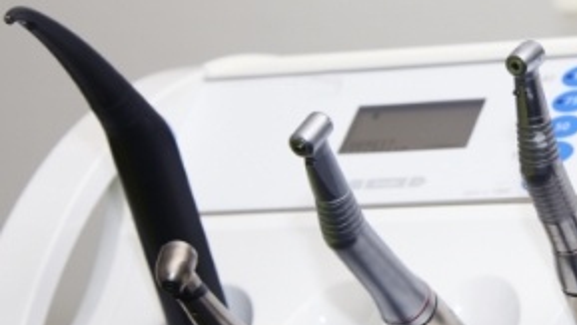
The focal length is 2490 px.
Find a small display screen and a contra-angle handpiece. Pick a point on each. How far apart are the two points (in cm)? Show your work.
Small display screen: at (412, 126), depth ≈ 113.8 cm
Contra-angle handpiece: at (570, 226), depth ≈ 94.9 cm
Difference across the image ≈ 8.0 cm
Depth difference = 113.8 - 94.9 = 18.9 cm
Total distance = √(difference across the image² + depth difference²) = √(8.0² + 18.9²) = 20.5 cm
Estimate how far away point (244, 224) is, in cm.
113.2
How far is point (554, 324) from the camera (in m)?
1.018
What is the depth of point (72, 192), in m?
1.147
